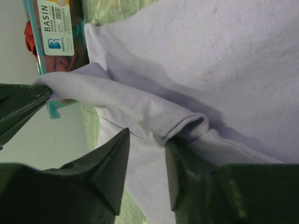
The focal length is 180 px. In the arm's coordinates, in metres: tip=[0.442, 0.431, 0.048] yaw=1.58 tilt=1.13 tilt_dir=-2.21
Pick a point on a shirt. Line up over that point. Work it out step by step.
Shirt: at (224, 56)
Where the gripper would land: (163, 129)
Error right in the picture ≈ 0.056 m
Error up in the picture ≈ 0.060 m
Picture right, in the arm's axes = (cos(yaw), sin(yaw)) = (cos(1.58), sin(1.58)) = (-0.009, 1.000)
Picture up, in the arm's axes = (-sin(yaw), cos(yaw)) = (-1.000, -0.009)
Move = error right * picture right + error up * picture up = 0.056 * (-0.009, 1.000) + 0.060 * (-1.000, -0.009) = (-0.061, 0.055) m
Goal = tip + move = (0.442, 0.431) + (-0.061, 0.055) = (0.381, 0.486) m
Length of the move = sqrt((-0.061)^2 + 0.055^2) = 0.082 m
Already lined up (within 0.02 m)? 0.082 >= 0.02, so no
